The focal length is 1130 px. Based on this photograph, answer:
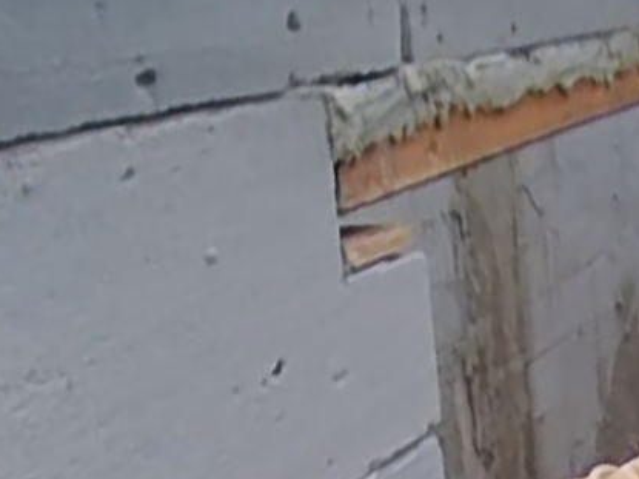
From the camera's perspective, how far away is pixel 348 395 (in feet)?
1.820

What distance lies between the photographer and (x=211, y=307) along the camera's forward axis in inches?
18.64

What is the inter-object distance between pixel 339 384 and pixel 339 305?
0.038 meters

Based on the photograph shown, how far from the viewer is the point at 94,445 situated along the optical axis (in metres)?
0.428

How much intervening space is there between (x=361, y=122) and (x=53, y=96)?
18.6 centimetres

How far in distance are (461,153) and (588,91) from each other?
0.601 feet

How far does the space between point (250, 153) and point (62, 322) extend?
4.81 inches

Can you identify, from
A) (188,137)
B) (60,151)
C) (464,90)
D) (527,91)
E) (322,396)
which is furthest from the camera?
(527,91)

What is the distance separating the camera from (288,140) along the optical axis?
20.11 inches

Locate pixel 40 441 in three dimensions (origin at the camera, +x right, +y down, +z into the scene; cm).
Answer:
(-9.8, 7.1, 40.6)

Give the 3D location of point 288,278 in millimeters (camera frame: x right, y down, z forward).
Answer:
(-14, 17, 514)

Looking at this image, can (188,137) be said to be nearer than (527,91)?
Yes

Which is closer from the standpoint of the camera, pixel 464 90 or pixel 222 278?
pixel 222 278

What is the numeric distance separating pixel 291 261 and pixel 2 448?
168mm

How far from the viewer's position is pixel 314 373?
0.532 metres

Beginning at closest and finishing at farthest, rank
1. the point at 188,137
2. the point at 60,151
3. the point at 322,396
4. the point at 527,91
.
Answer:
the point at 60,151, the point at 188,137, the point at 322,396, the point at 527,91

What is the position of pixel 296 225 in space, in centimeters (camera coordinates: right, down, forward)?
(-1.0, -0.6, 51.7)

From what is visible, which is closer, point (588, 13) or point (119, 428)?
point (119, 428)

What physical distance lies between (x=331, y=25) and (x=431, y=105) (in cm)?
10.1

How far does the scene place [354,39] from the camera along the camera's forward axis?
0.549 metres

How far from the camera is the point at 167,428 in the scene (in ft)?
1.500

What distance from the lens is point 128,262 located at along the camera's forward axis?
0.434 metres

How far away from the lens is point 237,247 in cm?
48.4
